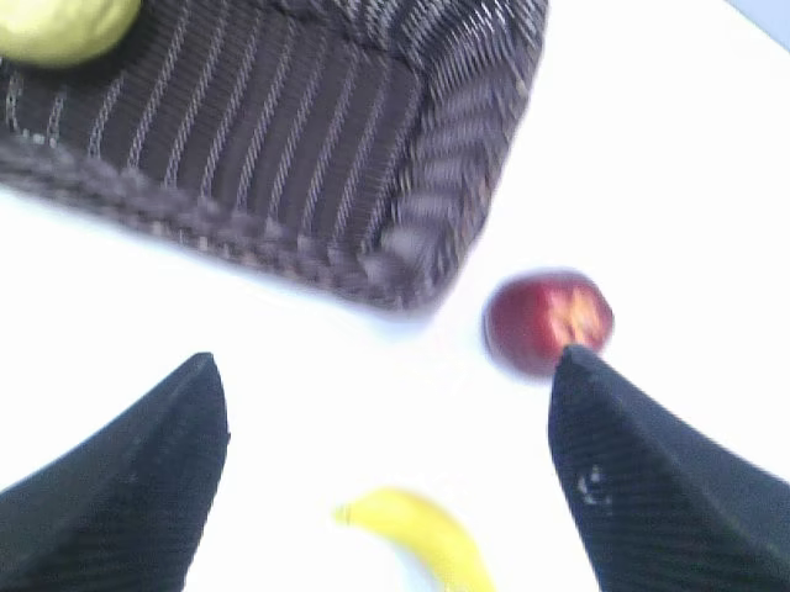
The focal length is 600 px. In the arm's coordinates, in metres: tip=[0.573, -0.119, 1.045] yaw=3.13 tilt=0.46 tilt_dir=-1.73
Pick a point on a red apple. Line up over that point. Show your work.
Red apple: pixel (548, 321)
Where the gripper would land: (354, 326)
Error right in the picture ~ 0.102 m
Error up in the picture ~ 0.005 m
Picture right, in the arm's axes = (cos(yaw), sin(yaw)) = (cos(3.13), sin(3.13)) = (-1.000, 0.012)
Picture up, in the arm's axes = (-sin(yaw), cos(yaw)) = (-0.012, -1.000)
Move = error right * picture right + error up * picture up = 0.102 * (-1.000, 0.012) + 0.005 * (-0.012, -1.000) = (-0.102, -0.004) m
Target = tip + move = (0.573, -0.119) + (-0.102, -0.004) = (0.471, -0.123) m
Distance to move = sqrt((-0.102)**2 + (-0.004)**2) = 0.102 m
Lined up already (within 0.02 m)? 0.102 >= 0.02, so no
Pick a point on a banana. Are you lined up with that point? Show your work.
Banana: pixel (415, 535)
Where the gripper would land: (354, 326)
Error right in the picture ~ 0.036 m
Error up in the picture ~ -0.125 m
Picture right, in the arm's axes = (cos(yaw), sin(yaw)) = (cos(3.13), sin(3.13)) = (-1.000, 0.012)
Picture up, in the arm's axes = (-sin(yaw), cos(yaw)) = (-0.012, -1.000)
Move = error right * picture right + error up * picture up = 0.036 * (-1.000, 0.012) + (-0.125) * (-0.012, -1.000) = (-0.034, 0.125) m
Target = tip + move = (0.573, -0.119) + (-0.034, 0.125) = (0.539, 0.006) m
Distance to move = sqrt((-0.034)**2 + 0.125**2) = 0.130 m
Lined up (within 0.02 m)? 0.130 >= 0.02, so no
